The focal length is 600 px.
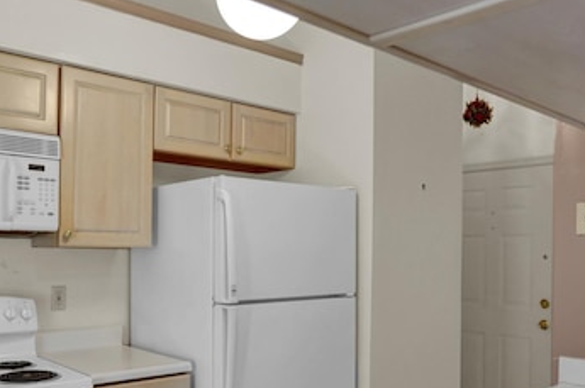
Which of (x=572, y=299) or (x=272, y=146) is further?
(x=272, y=146)

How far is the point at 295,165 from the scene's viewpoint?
326 cm

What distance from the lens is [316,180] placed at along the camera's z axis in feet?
10.4

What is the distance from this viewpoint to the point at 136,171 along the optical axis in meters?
2.61

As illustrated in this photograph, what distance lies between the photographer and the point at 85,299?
276 cm

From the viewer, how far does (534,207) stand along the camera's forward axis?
13.4 feet

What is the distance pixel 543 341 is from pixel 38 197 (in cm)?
320

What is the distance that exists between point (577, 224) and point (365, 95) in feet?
3.64

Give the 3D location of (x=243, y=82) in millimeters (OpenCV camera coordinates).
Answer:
(-249, -545, 3032)

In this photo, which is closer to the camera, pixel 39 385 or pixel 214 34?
pixel 39 385

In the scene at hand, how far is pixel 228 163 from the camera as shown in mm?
3100

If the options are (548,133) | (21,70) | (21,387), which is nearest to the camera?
(21,387)

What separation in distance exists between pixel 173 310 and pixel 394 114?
1448 mm

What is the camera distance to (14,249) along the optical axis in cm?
256

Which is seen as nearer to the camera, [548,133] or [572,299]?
[572,299]

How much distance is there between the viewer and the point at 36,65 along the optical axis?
2.35 meters

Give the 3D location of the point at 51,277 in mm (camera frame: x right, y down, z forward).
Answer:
(-1107, 380, 2671)

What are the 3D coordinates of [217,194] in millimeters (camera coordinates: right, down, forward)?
(-307, 2, 2455)

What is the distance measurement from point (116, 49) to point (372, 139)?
124cm

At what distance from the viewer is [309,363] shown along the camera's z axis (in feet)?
8.75

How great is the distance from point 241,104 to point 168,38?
1.59ft

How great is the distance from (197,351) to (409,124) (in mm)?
1577

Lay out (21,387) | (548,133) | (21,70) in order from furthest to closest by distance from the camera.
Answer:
(548,133) → (21,70) → (21,387)
